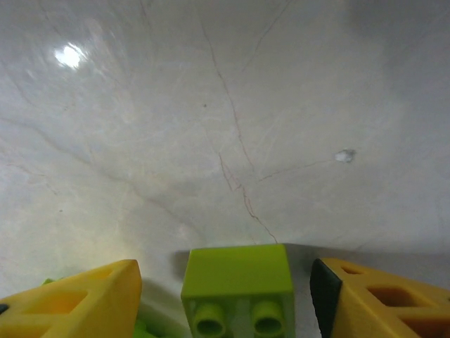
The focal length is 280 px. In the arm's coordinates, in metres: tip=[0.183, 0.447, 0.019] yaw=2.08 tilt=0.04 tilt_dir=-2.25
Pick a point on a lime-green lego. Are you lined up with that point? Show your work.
Lime-green lego: pixel (238, 271)
Where the gripper would land: (226, 274)
Offset right in the picture: about 0.004 m
Offset up in the picture: about 0.008 m
Picture right, in the arm's axes = (cos(yaw), sin(yaw)) = (cos(2.08), sin(2.08)) = (-0.487, 0.873)
Picture up, in the arm's axes = (-sin(yaw), cos(yaw)) = (-0.873, -0.487)
Move = offset right * picture right + offset up * picture up = 0.004 * (-0.487, 0.873) + 0.008 * (-0.873, -0.487) = (-0.009, 0.000) m
New position = tip + move = (0.183, 0.447) + (-0.009, 0.000) = (0.174, 0.447) m
Length of the move = sqrt((-0.009)^2 + 0.000^2) = 0.009 m
Lined up (within 0.02 m)? 0.009 < 0.02, so yes
